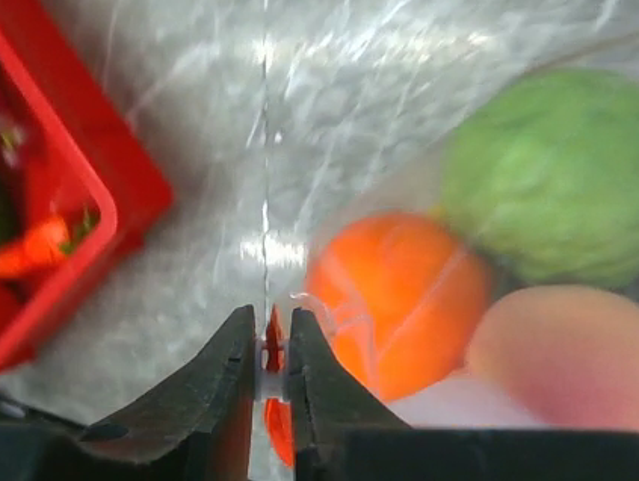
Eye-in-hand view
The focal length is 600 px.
More than 16 cm between the camera and point column 215, row 474?
Nope

If you measured from the camera, would point column 355, row 209 or point column 141, row 380 be closer?
Point column 355, row 209

I'd like to know how much farther point column 314, row 212 is than point column 6, row 469 from where the camera is. (in centimeters) Roughly is fine.
34 cm

Please compute the straight-line distance between point column 314, row 212 and point column 215, row 474. (in centimeters) Roughly is fine.
30 cm

From the camera, how far is point column 62, row 62? (in centimeters) Roughly is fine.
41 cm

So how far away from us is point column 210, row 171 in this picture? (in centimeters) Roughly is fine.
40 cm

